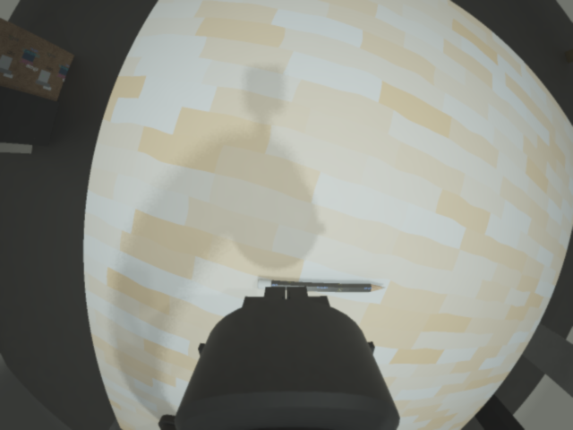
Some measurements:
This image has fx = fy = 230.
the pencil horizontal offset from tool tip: right: 36mm
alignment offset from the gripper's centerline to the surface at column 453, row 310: right: 238mm; down: 86mm
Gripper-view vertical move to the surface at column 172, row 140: up
